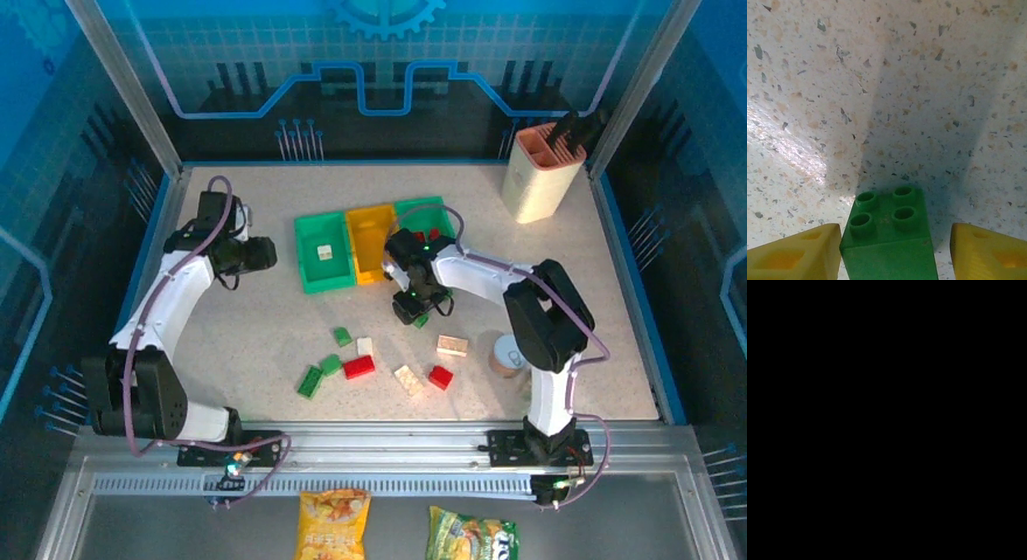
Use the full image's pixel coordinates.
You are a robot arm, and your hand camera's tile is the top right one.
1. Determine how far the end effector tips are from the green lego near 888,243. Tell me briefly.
The distance separating the green lego near 888,243 from the fingertips is 1.3 centimeters.
